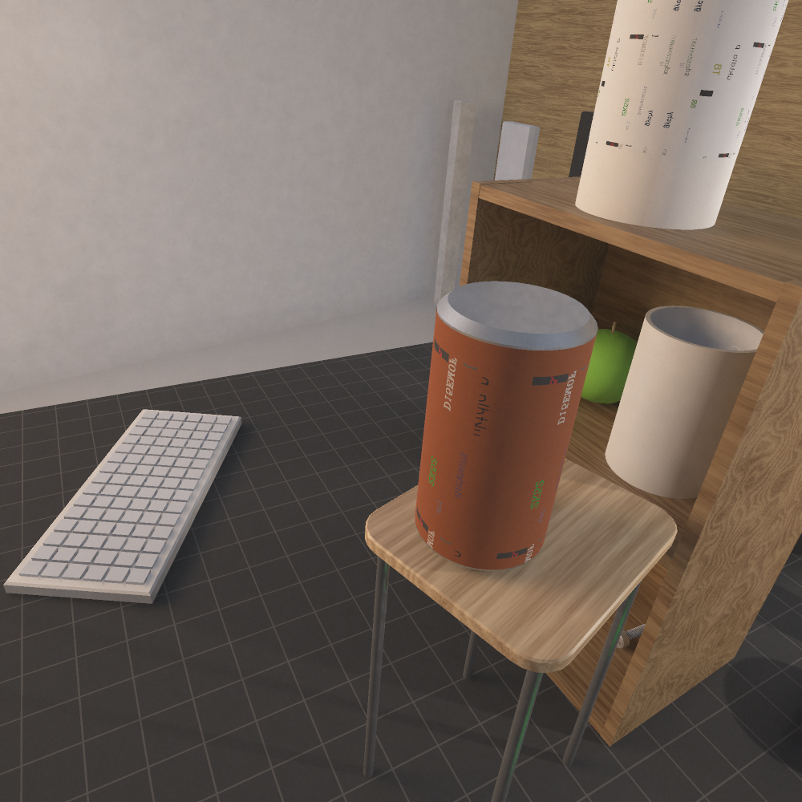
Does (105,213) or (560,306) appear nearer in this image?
(560,306)

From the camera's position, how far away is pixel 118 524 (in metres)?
0.592

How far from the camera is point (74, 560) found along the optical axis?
0.549 metres

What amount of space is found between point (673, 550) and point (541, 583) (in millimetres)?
140

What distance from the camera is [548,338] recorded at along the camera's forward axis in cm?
22.0

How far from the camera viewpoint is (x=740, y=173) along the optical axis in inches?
108.00

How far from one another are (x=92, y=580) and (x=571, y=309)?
19.33 inches

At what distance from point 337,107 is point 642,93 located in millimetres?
2993

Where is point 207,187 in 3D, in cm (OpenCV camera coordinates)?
(-89.6, -98.9, 275.7)

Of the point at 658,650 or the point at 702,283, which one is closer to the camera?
the point at 658,650

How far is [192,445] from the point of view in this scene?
2.348 feet

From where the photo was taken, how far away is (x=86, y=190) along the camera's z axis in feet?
8.057

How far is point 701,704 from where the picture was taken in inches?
19.07

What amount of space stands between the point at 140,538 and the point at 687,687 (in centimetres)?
50.6

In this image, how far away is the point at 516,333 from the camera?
0.220 metres

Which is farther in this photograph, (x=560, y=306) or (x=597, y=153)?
(x=597, y=153)

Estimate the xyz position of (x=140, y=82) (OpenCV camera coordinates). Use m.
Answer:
(-1.053, -1.290, 2.411)
